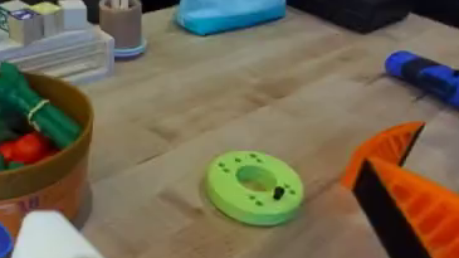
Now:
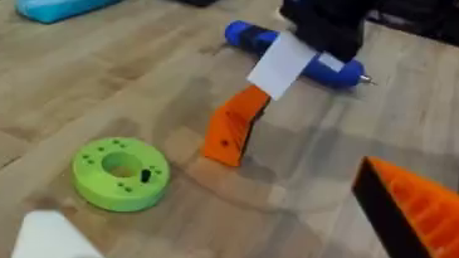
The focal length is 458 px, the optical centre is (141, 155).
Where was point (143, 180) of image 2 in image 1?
[276, 197]
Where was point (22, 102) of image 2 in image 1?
[168, 106]
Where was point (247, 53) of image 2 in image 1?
[407, 86]
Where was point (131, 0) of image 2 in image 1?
[287, 20]
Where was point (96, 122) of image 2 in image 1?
[235, 134]
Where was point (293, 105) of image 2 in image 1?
[457, 149]
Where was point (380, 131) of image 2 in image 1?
out of view
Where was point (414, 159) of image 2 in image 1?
out of view
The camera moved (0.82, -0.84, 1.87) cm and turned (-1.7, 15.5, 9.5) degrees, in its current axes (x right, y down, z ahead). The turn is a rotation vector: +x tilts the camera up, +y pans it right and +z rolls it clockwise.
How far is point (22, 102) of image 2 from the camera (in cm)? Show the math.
Same point in image 1: (168, 106)
Lens distortion: small
With the camera's turn undone = (168, 106) rotated by (1.7, -15.5, -9.5) degrees = (33, 97)
Shift in x = 33 - 22 = 11 px
Pixels from centre = 33 - 141 = -108 px
Depth = (focal length * move right - pixels from centre * move ahead) / shift = (458 * 0.82 - (-108) * 1.87) / 11 = (375.56 - (-201.96)) / 11 = 577.52 / 11 = 52.5 cm
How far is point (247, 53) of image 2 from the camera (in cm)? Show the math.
Same point in image 1: (407, 86)
Lens distortion: small
With the camera's turn undone = (407, 86) rotated by (1.7, -15.5, -9.5) degrees = (248, 51)
Shift in y = 51 - 53 = -2 px, too small to triangulate
Estimated depth: about 69.4 cm
